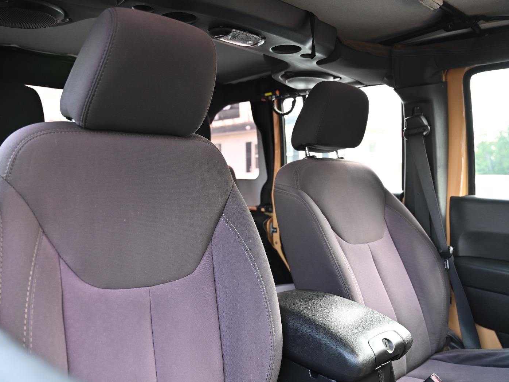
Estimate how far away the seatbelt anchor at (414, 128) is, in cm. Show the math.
Edge pixels: (403, 128), (430, 128)
True size ≈ 8.0 cm
Size in pixels = 430 - 403 = 27 px
Focal length ≈ 440 px
Distance from the camera = focal length * true size / size in pixels = 440 * 8.0 / 27 = 130.4 cm
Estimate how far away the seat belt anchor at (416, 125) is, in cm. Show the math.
Edge pixels: (402, 134), (430, 127)
True size ≈ 8.4 cm
Size in pixels = sqrt((430 - 402)^2 + (134 - 127)^2) = 29 px
Distance from the camera = focal length * true size / size in pixels = 440 * 8.4 / 29 = 127.4 cm
